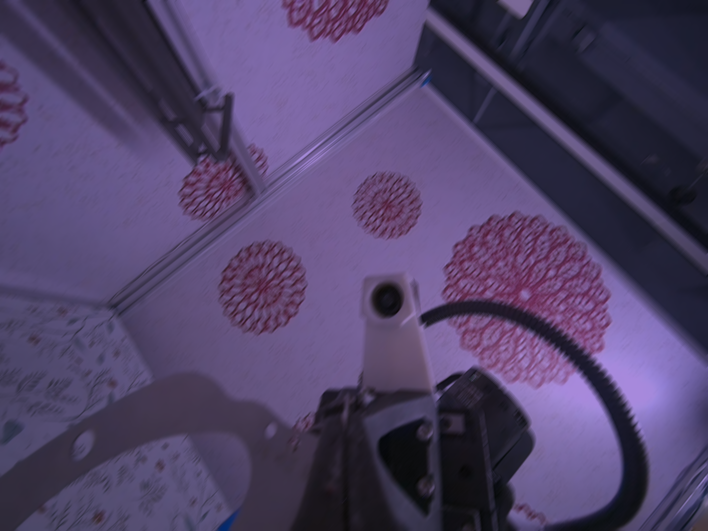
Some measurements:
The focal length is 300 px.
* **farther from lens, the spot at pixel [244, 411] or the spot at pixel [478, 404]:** The spot at pixel [478, 404]
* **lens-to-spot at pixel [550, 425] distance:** 65.2 cm
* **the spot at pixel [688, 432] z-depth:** 65.4 cm
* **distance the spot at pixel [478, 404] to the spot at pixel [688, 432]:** 76.9 cm
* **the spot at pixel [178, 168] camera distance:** 53.9 cm
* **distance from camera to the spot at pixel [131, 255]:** 61.4 cm
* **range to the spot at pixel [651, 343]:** 69.2 cm
